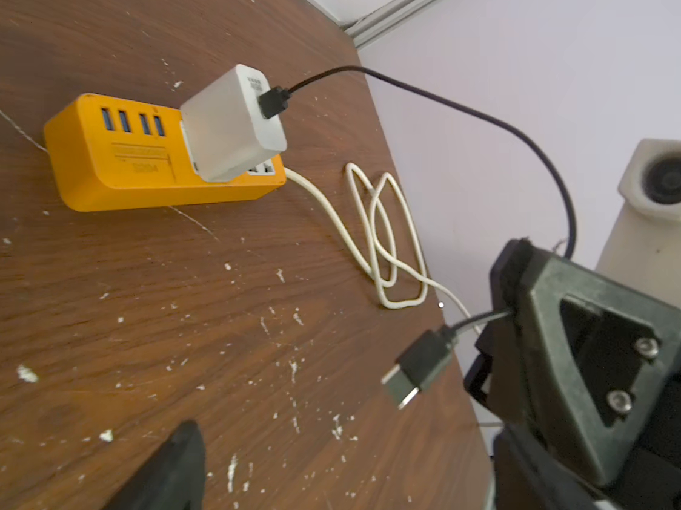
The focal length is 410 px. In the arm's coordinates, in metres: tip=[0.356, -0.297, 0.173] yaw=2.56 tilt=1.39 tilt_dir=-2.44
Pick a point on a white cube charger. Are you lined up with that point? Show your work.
White cube charger: pixel (237, 138)
Spot straight below the gripper: (19, 499)
Offset right in the picture ≈ 0.004 m
Offset up in the picture ≈ 0.157 m
Picture right, in the arm's axes = (cos(yaw), sin(yaw)) = (cos(2.56), sin(2.56)) = (-0.836, 0.549)
Picture up, in the arm's axes = (-sin(yaw), cos(yaw)) = (-0.549, -0.836)
Move = offset right × picture right + offset up × picture up = 0.004 × (-0.836, 0.549) + 0.157 × (-0.549, -0.836) = (-0.090, -0.129) m
Goal = tip + move = (0.356, -0.297) + (-0.090, -0.129) = (0.266, -0.426) m
Distance to move = √((-0.090)² + (-0.129)²) = 0.157 m
Lined up (within 0.02 m)? 0.157 ≥ 0.02, so no
